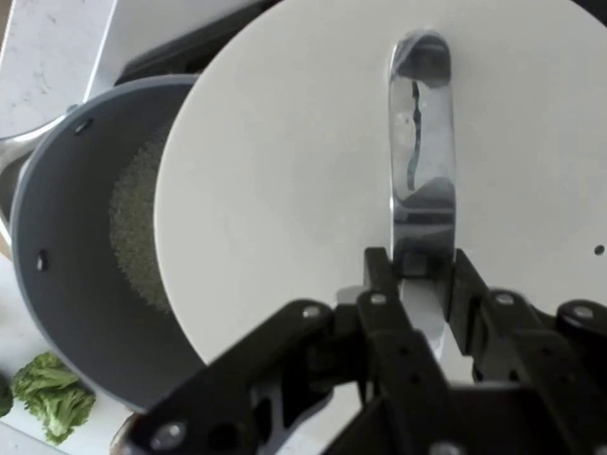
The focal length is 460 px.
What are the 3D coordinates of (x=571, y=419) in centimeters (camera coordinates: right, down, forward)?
(4.4, 3.2, 7.4)

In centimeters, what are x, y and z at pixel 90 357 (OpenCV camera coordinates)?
(-12.7, 7.8, 28.6)

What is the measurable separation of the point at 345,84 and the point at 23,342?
428 millimetres

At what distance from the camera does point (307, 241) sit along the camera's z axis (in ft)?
0.598

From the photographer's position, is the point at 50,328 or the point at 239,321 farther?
the point at 50,328

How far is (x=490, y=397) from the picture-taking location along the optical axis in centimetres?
9.1

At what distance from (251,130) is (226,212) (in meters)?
0.033

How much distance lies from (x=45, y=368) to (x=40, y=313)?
0.193m

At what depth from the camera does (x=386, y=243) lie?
0.180 meters

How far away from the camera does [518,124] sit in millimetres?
162

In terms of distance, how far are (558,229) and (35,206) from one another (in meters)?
0.252

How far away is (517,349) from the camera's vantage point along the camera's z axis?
0.314ft

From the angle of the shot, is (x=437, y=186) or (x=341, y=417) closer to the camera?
(x=437, y=186)

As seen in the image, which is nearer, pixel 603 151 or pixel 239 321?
pixel 603 151

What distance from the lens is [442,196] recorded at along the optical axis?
0.155 m

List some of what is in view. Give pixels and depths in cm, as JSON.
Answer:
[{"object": "lid", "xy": [275, 176], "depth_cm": 17.5}]

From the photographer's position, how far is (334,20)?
0.156 m

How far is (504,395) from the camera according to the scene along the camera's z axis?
3.59 inches
